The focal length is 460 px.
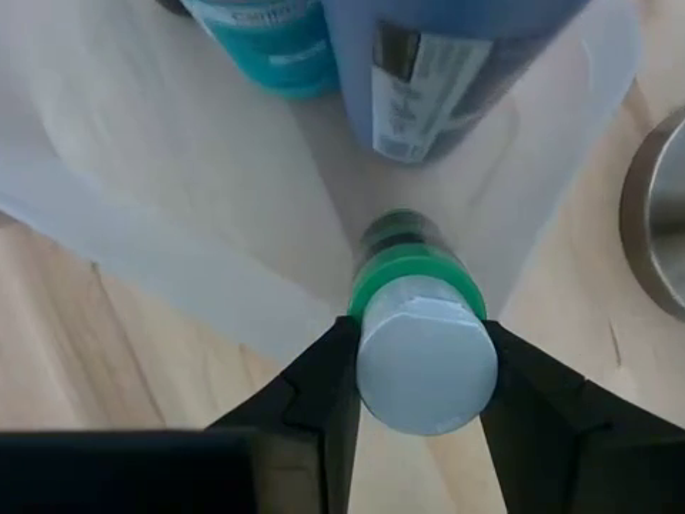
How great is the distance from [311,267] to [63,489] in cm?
15.2

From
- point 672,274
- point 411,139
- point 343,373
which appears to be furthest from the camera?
point 672,274

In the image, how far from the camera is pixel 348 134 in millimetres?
184

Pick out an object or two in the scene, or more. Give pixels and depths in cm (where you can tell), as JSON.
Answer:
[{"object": "dark blue paint bottle", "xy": [454, 64], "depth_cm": 6.7}, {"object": "clear plastic tub", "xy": [133, 170]}]

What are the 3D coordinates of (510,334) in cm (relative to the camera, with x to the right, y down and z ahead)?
(3.4, 1.6, 9.2)

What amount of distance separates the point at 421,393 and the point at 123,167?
0.160 metres

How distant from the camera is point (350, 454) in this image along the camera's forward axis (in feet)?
0.284

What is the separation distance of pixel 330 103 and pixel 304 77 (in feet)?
0.103

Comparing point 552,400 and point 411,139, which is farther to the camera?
point 411,139

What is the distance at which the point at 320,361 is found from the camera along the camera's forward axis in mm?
81

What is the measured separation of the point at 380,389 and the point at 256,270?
0.114 m

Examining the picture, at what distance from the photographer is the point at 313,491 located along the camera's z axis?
0.193 feet

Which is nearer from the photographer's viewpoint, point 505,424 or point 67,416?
point 505,424

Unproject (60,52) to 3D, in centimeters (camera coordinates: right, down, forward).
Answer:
(-11.2, -8.1, 19.1)

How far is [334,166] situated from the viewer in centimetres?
18.5

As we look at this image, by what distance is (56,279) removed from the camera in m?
0.196

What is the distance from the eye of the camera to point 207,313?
0.192 metres

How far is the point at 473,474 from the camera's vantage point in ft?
0.613
